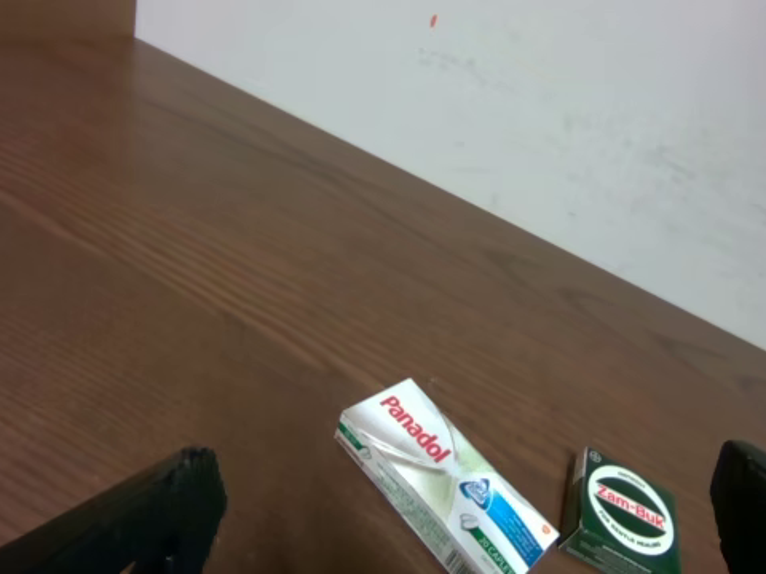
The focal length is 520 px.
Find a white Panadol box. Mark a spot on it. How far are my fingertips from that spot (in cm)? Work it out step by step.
Where the fingertips would meet: pixel (450, 471), depth ≈ 9.5 cm
White Panadol box: pixel (485, 533), depth ≈ 24.5 cm
Forward = object depth - fingertip depth = 24.5 - 9.5 = 15.0 cm
Right of the fingertips ≈ 1.5 cm
Down from the fingertips ≈ 8.3 cm
Straight-line distance = √(forward² + right² + down²) = √(15.0² + 1.5² + 8.3²) = 17.2 cm
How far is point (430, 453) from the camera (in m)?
0.268
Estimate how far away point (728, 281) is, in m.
0.572
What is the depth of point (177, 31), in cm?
62.2
